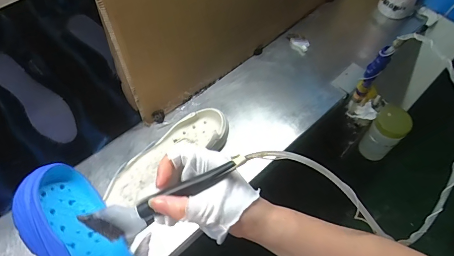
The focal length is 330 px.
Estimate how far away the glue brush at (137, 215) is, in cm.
31.3
